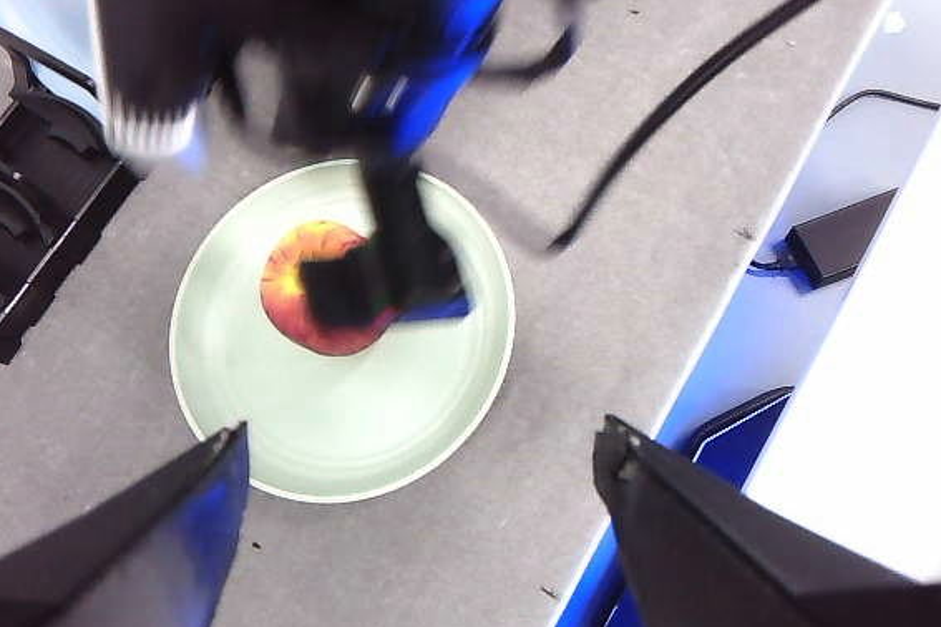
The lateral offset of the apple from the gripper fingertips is 2.1 inches left.
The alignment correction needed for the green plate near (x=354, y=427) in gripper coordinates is 1.5 inches left and 5.7 inches down.
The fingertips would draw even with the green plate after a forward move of 9.9 inches.
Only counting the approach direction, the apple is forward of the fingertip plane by 9.9 inches.
